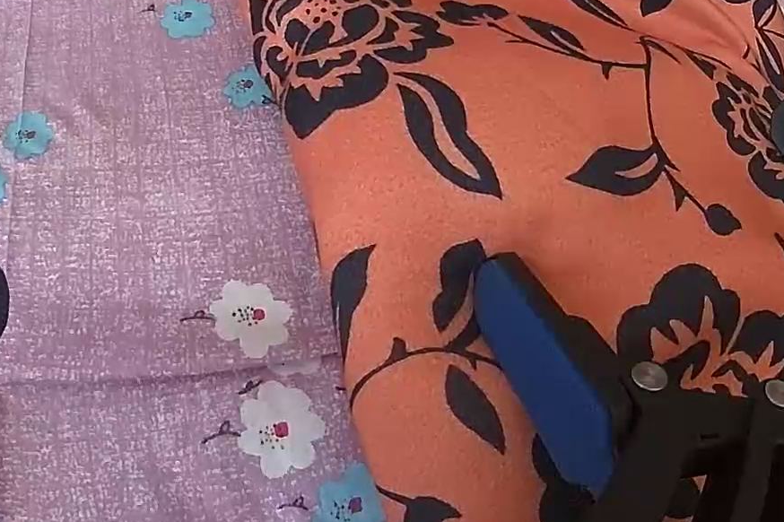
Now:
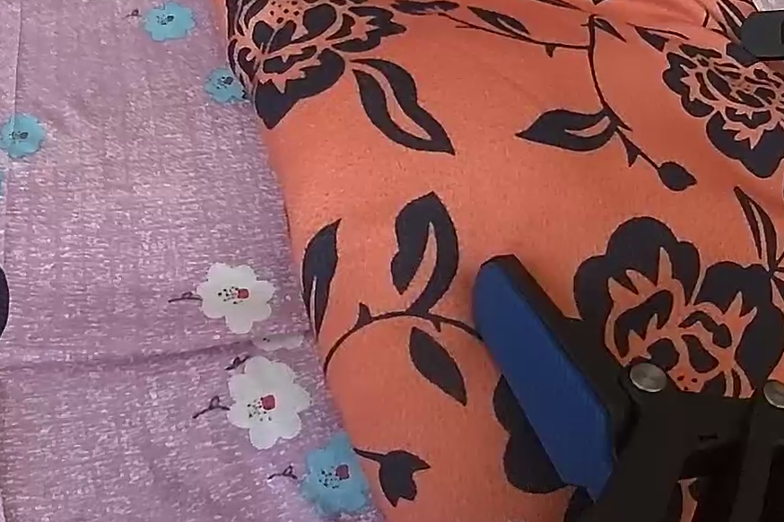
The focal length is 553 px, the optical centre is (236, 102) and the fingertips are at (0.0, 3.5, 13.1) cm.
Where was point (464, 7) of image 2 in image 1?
[514, 16]
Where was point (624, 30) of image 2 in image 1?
[675, 51]
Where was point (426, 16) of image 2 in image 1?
[475, 27]
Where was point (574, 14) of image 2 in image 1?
[625, 33]
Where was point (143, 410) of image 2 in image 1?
[150, 433]
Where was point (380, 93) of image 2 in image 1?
[426, 115]
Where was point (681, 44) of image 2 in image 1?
[727, 74]
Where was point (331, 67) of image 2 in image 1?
[372, 77]
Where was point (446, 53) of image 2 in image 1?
[496, 74]
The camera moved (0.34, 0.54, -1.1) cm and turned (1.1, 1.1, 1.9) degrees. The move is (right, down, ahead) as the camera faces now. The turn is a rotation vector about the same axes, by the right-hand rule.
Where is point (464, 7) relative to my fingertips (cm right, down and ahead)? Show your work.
Same point in image 1: (514, 16)
Lens distortion: too large to triangulate
Estimated depth ≈ 17.6 cm
Right of the camera ≈ 7.8 cm
Down from the camera ≈ -3.3 cm
From the fingertips = (right, down, depth) - fingertips = (7.8, -3.3, 17.6) - (0.0, 3.5, 13.1) = (7.8, -6.8, 4.5) cm
Would the fingertips close on that exact spot? no
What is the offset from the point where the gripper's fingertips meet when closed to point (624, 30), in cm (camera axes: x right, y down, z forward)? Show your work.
Same point in image 1: (675, 51)
Lens distortion: too large to triangulate
Estimated depth ≈ 15.8 cm
Right of the camera ≈ 13.7 cm
Down from the camera ≈ -2.6 cm
From the fingertips = (right, down, depth) - fingertips = (13.7, -2.6, 15.8) - (0.0, 3.5, 13.1) = (13.7, -6.1, 2.7) cm
Would the fingertips close on that exact spot? no
